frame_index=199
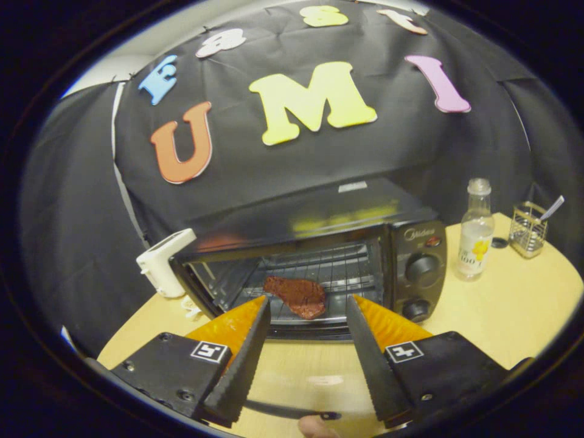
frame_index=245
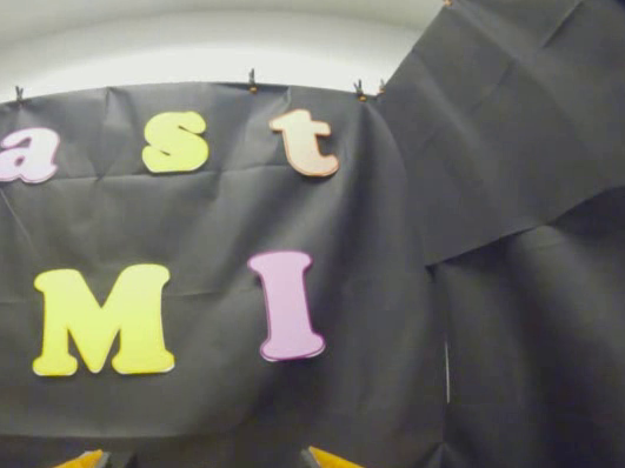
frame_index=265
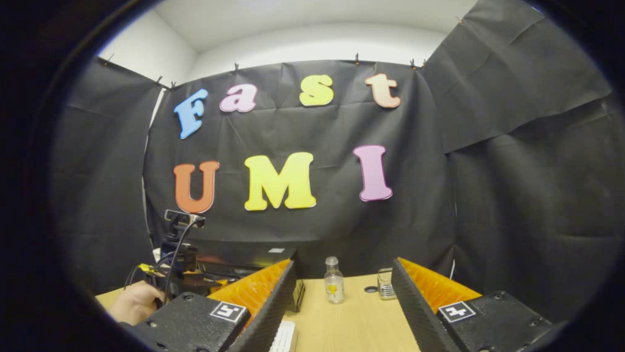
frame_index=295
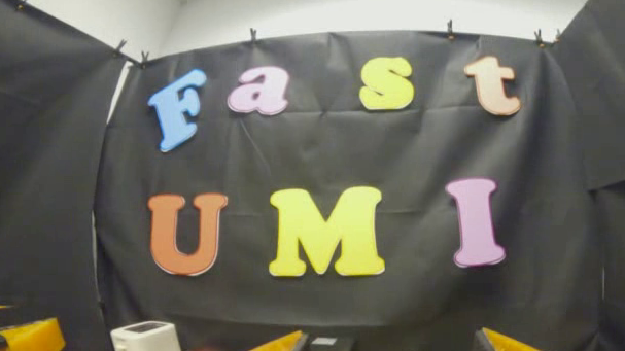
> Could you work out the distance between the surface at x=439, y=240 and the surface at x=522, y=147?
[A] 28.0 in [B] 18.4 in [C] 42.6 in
[B] 18.4 in
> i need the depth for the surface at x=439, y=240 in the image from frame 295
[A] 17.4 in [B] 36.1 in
[B] 36.1 in
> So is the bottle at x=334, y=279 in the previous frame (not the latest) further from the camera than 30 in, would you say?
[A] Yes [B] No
[B] No
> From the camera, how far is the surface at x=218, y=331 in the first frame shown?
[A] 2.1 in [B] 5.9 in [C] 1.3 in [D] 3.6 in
[D] 3.6 in
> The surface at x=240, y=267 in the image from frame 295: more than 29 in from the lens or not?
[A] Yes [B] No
[A] Yes
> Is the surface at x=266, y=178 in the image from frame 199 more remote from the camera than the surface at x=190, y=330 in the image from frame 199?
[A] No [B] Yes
[B] Yes
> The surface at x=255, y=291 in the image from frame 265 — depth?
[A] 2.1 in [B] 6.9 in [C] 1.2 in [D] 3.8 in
[D] 3.8 in
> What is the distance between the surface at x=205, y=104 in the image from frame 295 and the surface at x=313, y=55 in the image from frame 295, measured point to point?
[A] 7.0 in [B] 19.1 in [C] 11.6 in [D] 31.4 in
[B] 19.1 in
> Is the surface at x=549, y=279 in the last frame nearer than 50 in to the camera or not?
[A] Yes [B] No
[A] Yes
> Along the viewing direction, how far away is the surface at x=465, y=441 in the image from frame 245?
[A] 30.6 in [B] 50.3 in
[A] 30.6 in
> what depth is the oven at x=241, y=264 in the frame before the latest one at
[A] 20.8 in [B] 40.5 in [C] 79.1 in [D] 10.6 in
[A] 20.8 in
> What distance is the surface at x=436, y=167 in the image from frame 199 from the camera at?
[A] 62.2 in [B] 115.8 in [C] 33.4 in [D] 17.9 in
[D] 17.9 in
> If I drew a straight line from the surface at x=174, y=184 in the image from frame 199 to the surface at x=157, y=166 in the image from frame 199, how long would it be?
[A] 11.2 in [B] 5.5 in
[B] 5.5 in
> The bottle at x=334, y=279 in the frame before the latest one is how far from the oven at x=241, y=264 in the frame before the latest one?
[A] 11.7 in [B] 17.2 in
[A] 11.7 in
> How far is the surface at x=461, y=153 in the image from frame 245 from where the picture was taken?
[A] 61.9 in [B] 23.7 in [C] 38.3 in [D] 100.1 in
[C] 38.3 in
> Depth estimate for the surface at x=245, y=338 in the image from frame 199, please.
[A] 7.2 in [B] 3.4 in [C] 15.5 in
[B] 3.4 in
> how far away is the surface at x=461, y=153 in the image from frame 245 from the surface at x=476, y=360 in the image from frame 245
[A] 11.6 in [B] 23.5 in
[B] 23.5 in
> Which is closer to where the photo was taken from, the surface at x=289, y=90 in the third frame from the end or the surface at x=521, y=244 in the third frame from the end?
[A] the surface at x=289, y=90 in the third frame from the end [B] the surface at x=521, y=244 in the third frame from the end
[B] the surface at x=521, y=244 in the third frame from the end
